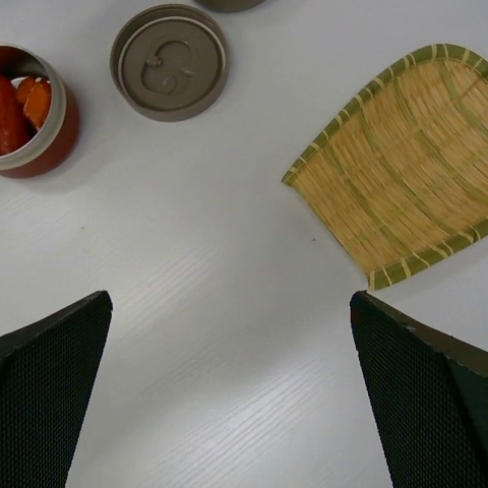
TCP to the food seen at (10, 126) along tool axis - 240 millimeters
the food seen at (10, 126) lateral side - left
